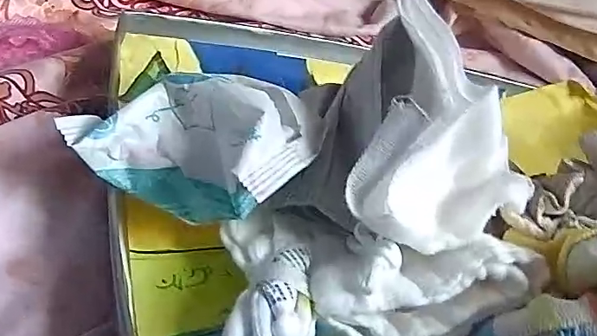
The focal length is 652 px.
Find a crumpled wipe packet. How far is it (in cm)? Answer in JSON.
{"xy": [185, 146], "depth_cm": 22.0}
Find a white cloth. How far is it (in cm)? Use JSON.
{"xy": [461, 163], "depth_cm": 21.8}
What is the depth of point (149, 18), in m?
0.355
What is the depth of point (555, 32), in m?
0.543
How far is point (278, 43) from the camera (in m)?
0.395
